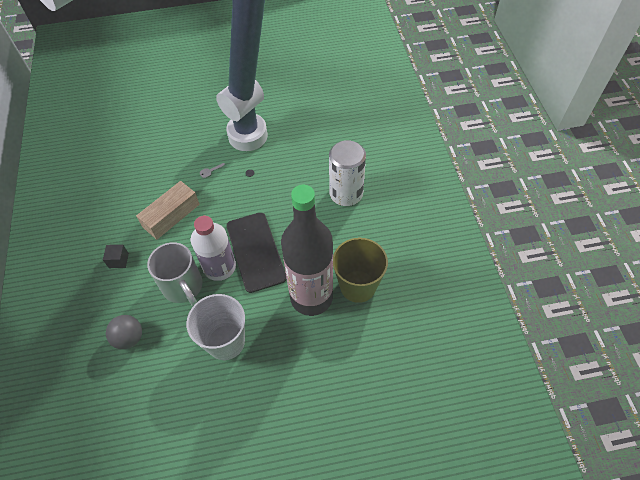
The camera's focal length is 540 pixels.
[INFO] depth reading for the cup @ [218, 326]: 91.8 cm
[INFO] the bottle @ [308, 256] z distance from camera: 76.6 cm
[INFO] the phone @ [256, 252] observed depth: 99.1 cm
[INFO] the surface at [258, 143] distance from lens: 111.8 cm
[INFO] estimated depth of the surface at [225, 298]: 85.7 cm
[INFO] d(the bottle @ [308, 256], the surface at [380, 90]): 59.4 cm
